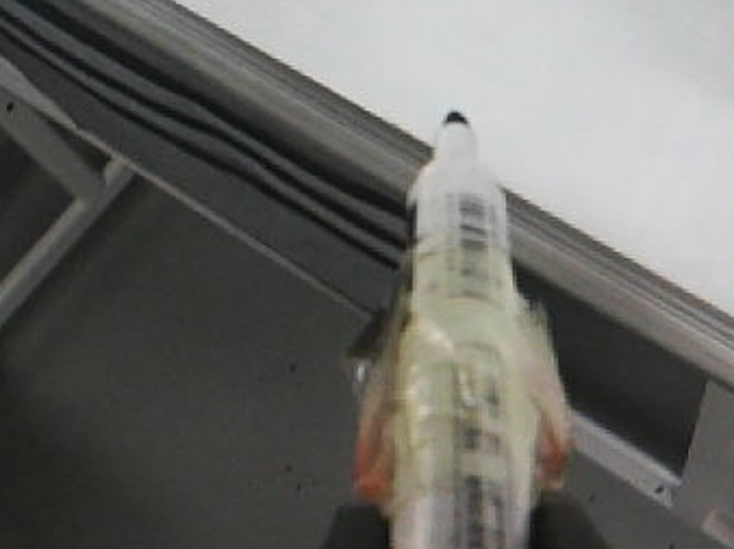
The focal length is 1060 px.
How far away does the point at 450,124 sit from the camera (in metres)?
0.165

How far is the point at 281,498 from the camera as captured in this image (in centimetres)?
116.9

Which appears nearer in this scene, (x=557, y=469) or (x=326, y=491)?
(x=557, y=469)

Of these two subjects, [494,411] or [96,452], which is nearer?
[494,411]

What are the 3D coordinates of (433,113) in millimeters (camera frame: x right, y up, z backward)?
(19, 47, -311)

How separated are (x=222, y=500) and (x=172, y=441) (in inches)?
3.61

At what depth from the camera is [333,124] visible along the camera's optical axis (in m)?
0.336

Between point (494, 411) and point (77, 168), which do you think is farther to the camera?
point (77, 168)

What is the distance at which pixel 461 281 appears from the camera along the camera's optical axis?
5.07 inches

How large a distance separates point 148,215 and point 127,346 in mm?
163

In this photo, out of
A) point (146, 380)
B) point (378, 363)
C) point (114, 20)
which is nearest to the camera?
point (378, 363)

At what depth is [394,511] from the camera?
0.106m

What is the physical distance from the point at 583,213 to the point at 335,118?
0.087m

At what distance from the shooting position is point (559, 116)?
0.284 metres

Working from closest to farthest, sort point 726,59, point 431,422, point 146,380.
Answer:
point 431,422 → point 726,59 → point 146,380

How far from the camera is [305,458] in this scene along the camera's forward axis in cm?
117.8

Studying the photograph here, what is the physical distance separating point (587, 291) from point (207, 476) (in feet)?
3.126

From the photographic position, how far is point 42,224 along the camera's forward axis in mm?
1303

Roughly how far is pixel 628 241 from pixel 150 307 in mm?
1045

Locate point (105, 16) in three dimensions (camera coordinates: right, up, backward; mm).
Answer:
(-89, 88, -377)

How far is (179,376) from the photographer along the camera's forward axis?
1.244 metres

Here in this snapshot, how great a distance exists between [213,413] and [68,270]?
26.5 centimetres

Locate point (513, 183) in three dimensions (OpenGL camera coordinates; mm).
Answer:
(42, 26, -305)
